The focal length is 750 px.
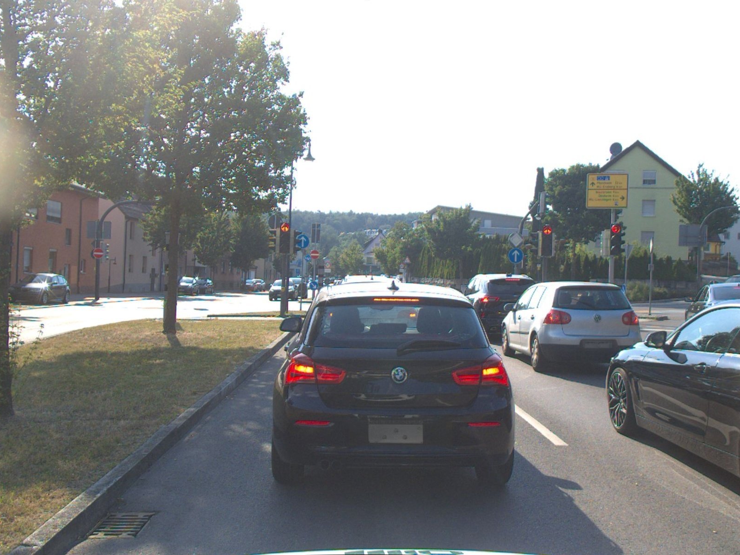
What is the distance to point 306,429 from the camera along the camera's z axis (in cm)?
486

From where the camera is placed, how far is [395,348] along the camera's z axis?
4.93 metres

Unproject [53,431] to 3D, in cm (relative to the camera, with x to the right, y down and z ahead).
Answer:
(-275, 127, 647)

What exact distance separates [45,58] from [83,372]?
5.72m

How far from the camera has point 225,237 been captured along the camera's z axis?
76449 mm

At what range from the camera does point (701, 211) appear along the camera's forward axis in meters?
58.7

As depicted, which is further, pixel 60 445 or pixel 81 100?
pixel 81 100

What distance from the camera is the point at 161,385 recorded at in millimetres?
9423

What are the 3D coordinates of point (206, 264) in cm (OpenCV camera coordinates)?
(-1684, -131, 7672)

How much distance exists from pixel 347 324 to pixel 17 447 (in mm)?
2767

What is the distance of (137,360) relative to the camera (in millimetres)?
12372

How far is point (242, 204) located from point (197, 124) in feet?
6.43

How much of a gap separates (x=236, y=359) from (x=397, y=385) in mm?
7960

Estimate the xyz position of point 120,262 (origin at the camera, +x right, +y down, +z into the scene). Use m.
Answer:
(-20.30, -1.21, 60.65)

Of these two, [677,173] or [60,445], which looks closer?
[60,445]

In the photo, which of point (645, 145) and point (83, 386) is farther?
point (645, 145)

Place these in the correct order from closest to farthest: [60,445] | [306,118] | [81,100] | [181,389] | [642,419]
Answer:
[60,445]
[81,100]
[642,419]
[181,389]
[306,118]

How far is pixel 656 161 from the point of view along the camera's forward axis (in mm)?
69095

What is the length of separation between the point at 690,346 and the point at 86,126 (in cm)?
559

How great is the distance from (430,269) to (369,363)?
232 feet

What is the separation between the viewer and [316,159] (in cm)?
3051

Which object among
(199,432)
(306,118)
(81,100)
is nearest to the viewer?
(81,100)

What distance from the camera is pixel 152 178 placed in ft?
55.7
